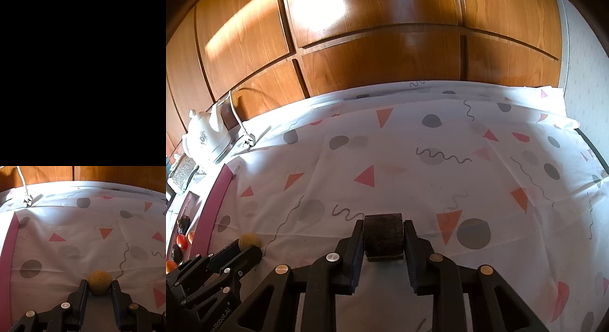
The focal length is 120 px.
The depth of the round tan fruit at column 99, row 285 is 108 mm.
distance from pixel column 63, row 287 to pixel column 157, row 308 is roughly 108 mm
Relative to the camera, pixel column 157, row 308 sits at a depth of 98 mm.
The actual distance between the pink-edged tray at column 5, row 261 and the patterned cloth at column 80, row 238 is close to 116 mm.
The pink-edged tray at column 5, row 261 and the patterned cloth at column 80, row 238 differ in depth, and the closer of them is the pink-edged tray.
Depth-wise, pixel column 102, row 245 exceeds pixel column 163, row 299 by 66 mm.
